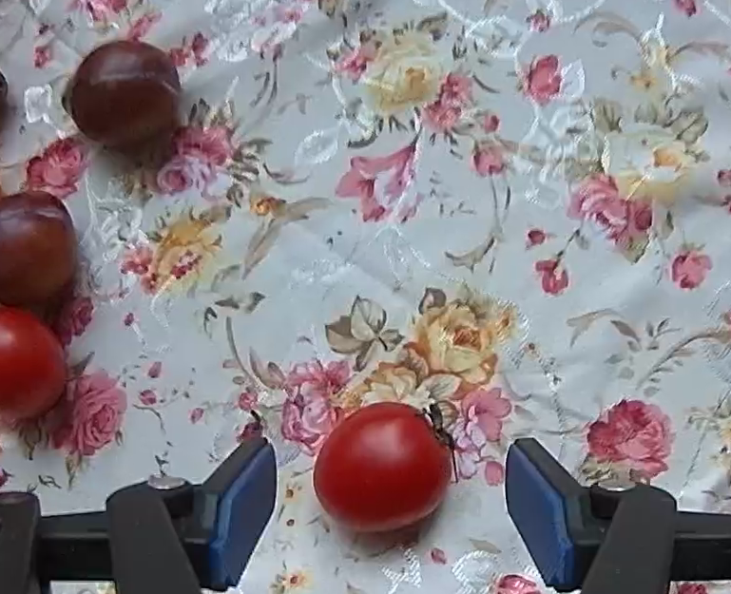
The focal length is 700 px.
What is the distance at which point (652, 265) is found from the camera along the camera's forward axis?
19.8 centimetres

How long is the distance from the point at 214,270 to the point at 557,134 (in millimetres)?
113

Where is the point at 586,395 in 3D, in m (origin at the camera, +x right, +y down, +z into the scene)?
(0.062, 0.028, 0.192)

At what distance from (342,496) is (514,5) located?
0.165 meters

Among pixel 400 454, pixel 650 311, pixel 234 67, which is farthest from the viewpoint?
pixel 234 67

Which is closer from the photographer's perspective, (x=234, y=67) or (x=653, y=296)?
(x=653, y=296)

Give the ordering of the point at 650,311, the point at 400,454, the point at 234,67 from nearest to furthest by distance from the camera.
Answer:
the point at 400,454 < the point at 650,311 < the point at 234,67

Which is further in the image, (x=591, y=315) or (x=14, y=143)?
(x=14, y=143)

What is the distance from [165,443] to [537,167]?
138 millimetres

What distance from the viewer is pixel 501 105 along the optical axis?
21.2cm

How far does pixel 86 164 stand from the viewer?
0.726 feet

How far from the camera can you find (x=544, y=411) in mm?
192

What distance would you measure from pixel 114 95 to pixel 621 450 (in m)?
0.182

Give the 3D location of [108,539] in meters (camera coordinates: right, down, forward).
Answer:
(-0.033, 0.031, 0.083)

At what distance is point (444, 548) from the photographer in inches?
7.17

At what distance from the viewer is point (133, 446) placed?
200 millimetres

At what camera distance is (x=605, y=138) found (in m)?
0.207

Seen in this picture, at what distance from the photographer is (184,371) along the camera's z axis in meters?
0.203

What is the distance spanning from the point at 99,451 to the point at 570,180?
16.5 cm

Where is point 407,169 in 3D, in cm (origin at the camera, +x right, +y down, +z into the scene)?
(1.3, -3.8, 21.0)

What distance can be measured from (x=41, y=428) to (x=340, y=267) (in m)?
0.107

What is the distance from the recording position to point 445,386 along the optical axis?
0.196m

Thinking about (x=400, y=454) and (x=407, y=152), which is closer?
(x=400, y=454)
